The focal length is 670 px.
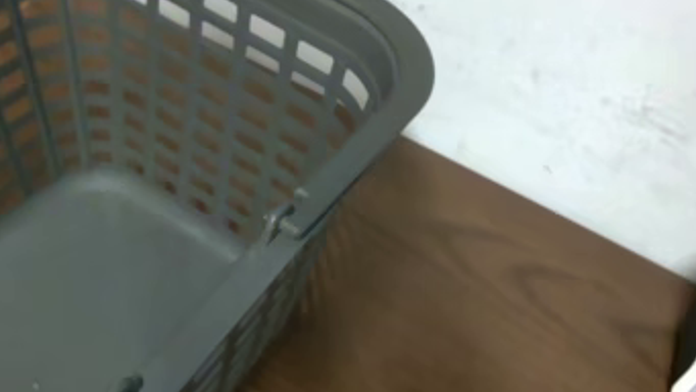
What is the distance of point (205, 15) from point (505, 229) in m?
0.374

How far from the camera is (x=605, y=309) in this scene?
2.061 ft

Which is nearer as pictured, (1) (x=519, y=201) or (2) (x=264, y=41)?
(2) (x=264, y=41)

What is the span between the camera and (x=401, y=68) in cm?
35.3

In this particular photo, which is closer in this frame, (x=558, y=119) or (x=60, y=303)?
(x=60, y=303)

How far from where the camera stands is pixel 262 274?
0.263 m

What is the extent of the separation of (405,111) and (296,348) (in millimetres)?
279

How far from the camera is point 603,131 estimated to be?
2.049 feet

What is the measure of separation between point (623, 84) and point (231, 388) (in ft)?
1.378

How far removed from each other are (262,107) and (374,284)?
213 millimetres

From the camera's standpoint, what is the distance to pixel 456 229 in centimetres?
66.1

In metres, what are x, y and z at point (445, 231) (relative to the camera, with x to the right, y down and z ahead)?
(0.097, 0.036, 0.656)

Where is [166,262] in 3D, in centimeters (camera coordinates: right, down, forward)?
(-15.0, 5.5, 54.8)

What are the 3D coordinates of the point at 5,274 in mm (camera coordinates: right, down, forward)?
(-266, 61, 514)

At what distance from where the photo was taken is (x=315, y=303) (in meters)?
0.574

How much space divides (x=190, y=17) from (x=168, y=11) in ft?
0.081

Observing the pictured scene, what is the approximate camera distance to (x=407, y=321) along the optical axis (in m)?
0.579

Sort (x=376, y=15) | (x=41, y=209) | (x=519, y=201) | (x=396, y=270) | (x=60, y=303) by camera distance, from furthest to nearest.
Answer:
(x=519, y=201) → (x=396, y=270) → (x=41, y=209) → (x=60, y=303) → (x=376, y=15)

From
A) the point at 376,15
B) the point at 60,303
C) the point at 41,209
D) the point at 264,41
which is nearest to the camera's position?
the point at 376,15

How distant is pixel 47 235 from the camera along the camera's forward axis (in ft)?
1.779

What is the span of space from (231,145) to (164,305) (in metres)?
0.139

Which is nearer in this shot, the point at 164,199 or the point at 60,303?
the point at 60,303

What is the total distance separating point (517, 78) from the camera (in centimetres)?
63.3
